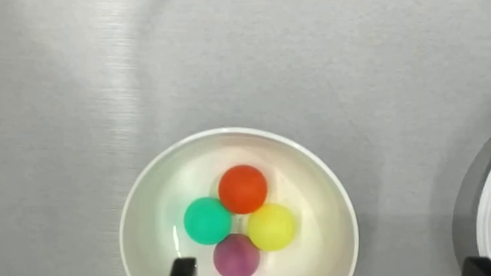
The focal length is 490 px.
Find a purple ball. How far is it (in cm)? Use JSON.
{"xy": [237, 257], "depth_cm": 40.0}
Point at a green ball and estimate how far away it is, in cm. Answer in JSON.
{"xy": [208, 221], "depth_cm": 38.9}
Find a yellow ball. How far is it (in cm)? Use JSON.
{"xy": [272, 228], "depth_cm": 38.8}
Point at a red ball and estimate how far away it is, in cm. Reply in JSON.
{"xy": [243, 189], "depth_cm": 37.9}
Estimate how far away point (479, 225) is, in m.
0.398
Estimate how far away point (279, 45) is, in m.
0.386
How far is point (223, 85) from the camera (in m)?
0.399
